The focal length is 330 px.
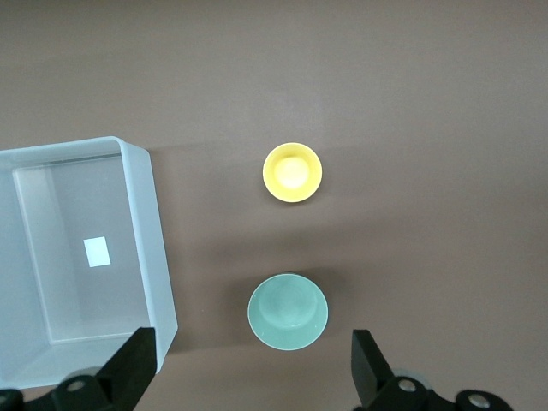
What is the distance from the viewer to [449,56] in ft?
1.562

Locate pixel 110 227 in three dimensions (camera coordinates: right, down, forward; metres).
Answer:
(-0.265, 0.029, 0.527)

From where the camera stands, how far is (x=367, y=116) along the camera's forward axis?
19.42 inches

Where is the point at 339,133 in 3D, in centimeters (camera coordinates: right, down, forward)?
(9.4, -11.4, 49.8)

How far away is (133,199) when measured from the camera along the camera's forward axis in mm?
418

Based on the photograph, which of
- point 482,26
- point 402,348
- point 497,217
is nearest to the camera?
point 482,26

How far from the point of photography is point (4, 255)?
0.498 metres

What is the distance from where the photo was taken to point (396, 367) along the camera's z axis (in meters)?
0.552

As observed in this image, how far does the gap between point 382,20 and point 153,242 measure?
458mm

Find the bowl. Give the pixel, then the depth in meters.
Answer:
(287,311), 0.546 meters

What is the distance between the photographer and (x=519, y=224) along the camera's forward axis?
0.512 meters

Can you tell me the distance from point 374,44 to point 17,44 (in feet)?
1.721

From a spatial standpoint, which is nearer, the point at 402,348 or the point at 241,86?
the point at 241,86

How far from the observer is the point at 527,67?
476 mm

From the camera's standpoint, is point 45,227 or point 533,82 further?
point 45,227

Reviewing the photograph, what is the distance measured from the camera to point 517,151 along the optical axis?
49.5 cm

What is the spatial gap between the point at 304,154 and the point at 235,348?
34.0 centimetres

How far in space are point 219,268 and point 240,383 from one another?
207 mm

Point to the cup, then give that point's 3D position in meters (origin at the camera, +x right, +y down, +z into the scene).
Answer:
(292, 172), at (0.024, -0.056, 0.504)
